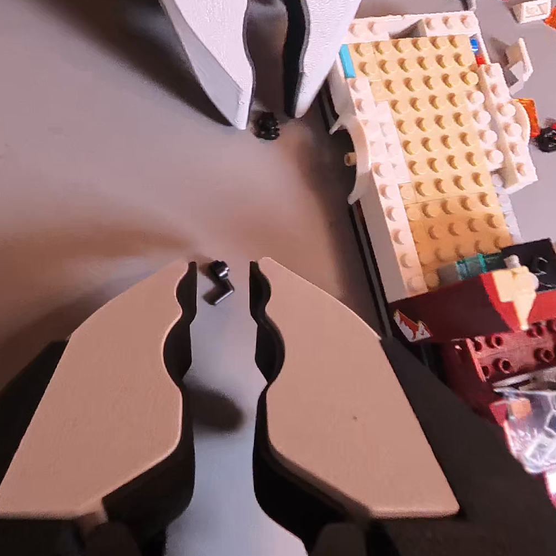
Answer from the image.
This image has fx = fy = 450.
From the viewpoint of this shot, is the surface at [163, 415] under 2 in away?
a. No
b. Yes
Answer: a
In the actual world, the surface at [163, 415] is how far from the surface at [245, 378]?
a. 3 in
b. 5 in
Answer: a
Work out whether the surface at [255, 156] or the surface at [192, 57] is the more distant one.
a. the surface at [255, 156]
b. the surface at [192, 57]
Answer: a
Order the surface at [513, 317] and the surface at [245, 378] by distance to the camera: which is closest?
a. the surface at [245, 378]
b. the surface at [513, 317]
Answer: b
